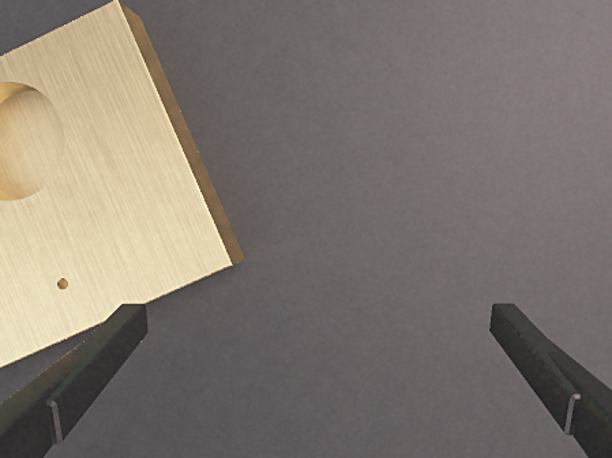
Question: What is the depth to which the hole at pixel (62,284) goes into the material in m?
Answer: 0.005

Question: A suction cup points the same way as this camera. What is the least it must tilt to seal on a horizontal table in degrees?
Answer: 10

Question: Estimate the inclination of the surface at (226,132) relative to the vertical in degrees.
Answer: 90

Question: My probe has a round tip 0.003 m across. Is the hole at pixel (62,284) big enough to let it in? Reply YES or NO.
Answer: YES

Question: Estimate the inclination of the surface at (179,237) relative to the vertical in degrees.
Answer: 90

